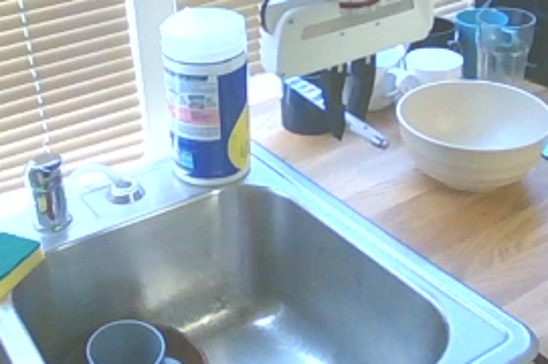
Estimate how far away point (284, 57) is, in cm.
78.8
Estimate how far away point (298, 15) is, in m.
0.776
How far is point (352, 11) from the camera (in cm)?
79.5
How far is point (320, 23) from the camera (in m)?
0.796
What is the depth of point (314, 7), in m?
0.782
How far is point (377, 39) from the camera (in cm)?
83.6
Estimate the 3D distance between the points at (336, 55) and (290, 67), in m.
0.056
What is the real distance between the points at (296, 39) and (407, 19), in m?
0.138
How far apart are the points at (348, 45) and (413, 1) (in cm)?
8.9
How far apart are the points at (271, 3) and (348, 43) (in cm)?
10.1
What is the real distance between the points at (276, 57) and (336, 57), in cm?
7.2
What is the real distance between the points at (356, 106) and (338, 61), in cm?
7.3
